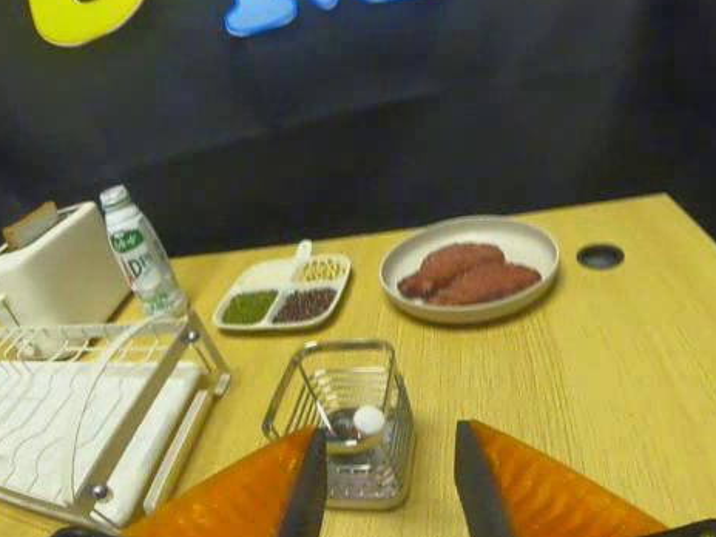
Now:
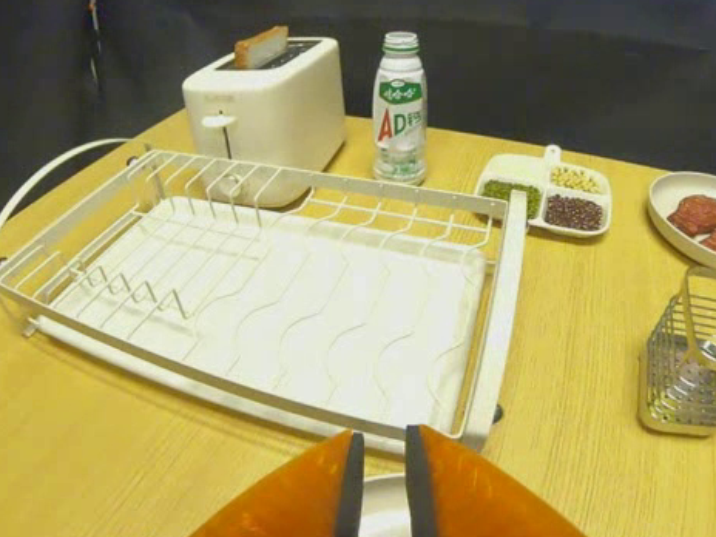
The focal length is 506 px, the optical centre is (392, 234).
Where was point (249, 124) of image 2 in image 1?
[17, 296]
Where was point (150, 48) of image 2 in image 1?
out of view
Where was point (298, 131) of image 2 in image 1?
[63, 293]
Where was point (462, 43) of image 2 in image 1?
[217, 168]
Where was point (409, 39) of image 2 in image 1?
[118, 192]
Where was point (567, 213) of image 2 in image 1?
[298, 307]
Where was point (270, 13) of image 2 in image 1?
[68, 176]
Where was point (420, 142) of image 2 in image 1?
[164, 278]
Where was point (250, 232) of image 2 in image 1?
[37, 380]
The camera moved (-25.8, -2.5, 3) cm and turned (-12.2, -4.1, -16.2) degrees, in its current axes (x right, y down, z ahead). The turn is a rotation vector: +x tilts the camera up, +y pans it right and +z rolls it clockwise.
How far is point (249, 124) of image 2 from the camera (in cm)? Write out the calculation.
Match in image 1: (17, 296)
Lens distortion: too large to triangulate
Depth by eye: about 46.0 cm
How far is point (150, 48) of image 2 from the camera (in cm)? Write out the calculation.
Match in image 1: out of view, so can't triangulate
Depth by eye: about 81.5 cm
